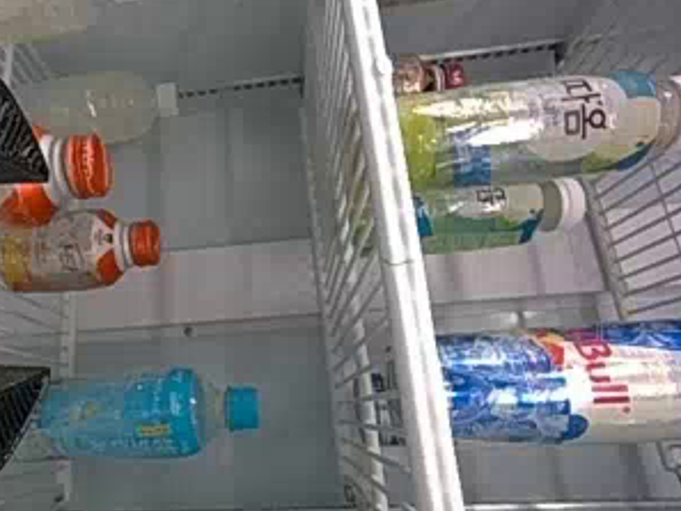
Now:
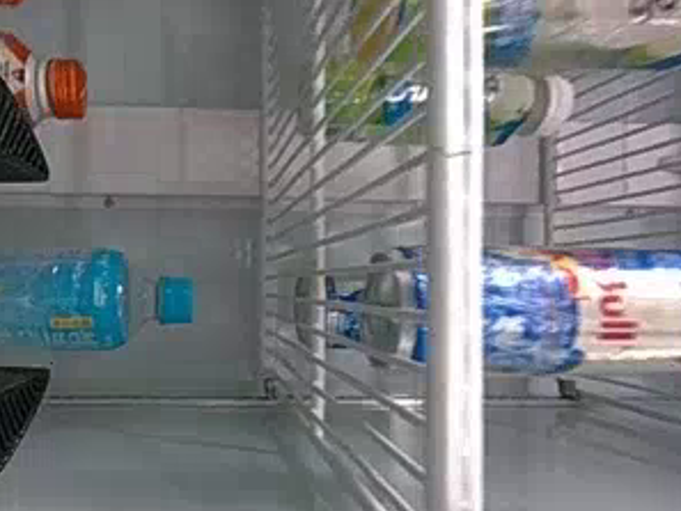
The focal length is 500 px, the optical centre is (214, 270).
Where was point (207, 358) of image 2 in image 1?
[288, 470]
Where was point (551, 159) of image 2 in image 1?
[607, 246]
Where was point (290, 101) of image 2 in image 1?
[329, 228]
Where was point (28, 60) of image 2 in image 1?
[115, 226]
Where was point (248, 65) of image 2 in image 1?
[298, 202]
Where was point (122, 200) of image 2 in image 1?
[200, 327]
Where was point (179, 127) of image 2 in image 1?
[243, 260]
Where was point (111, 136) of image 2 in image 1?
[186, 274]
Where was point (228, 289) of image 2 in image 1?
[301, 401]
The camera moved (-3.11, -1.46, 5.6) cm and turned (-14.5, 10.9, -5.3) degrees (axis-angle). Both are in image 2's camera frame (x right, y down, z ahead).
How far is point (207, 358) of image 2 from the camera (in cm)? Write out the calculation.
Match in image 1: (288, 470)
Lens distortion: small
With the camera's turn undone = (288, 470) rotated by (14.5, -10.9, 5.3) degrees = (179, 334)
Parallax in x = 179 - 207 = -28 px
Pixels from centre = 179 - 214 = -35 px
Depth = (focal length * move right - pixels from centre * move ahead) / parallax = (500 * (-3.11) - (-35) * 5.6) / (-28) = (-1555 - (-196)) / (-28) = -1359 / (-28) = 48.5 cm
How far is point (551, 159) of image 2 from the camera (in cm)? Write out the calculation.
Match in image 1: (607, 246)
Lens distortion: small
With the camera's turn undone = (607, 246) rotated by (14.5, -10.9, 5.3) degrees = (488, 155)
Parallax in x = 488 - 551 = -63 px
Pixels from centre = 488 - 214 = 274 px
Depth = (focal length * move right - pixels from centre * move ahead) / parallax = (500 * (-3.11) - 274 * 5.6) / (-63) = (-1555 - 1534.4) / (-63) = -3089.4 / (-63) = 49.0 cm
